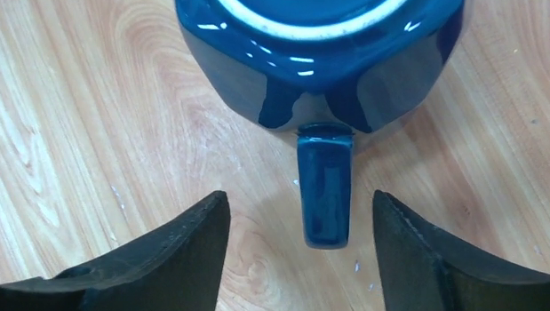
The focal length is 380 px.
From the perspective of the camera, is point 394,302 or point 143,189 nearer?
point 394,302

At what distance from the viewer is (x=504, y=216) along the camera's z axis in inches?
6.43

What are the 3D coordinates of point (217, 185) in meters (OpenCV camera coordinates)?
(-0.027, 0.014, 0.187)

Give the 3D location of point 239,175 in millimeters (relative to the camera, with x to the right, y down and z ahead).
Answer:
(-17, 10, 185)

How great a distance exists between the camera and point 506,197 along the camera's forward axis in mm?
163

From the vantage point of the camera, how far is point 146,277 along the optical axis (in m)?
0.07

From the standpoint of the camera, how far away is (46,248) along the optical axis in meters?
0.20

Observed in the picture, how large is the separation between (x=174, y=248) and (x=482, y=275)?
6.7cm

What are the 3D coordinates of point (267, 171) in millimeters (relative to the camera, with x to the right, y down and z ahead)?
(-3, 7, 183)

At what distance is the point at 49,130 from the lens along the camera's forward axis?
203mm

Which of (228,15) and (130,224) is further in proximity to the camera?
(130,224)

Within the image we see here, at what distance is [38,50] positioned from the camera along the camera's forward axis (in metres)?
0.21

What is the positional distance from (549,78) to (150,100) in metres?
0.19

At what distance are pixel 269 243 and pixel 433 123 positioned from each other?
94 mm

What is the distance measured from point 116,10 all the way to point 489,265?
20.0 centimetres

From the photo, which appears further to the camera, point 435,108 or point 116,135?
point 116,135

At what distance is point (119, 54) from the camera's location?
0.20 meters

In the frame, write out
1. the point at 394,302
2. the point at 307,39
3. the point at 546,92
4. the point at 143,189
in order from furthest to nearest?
the point at 143,189, the point at 546,92, the point at 394,302, the point at 307,39

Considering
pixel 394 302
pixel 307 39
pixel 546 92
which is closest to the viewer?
pixel 307 39

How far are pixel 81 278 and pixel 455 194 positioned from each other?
0.15 meters

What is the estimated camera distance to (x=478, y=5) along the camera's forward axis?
167mm

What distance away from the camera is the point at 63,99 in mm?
202

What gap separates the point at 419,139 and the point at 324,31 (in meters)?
0.11
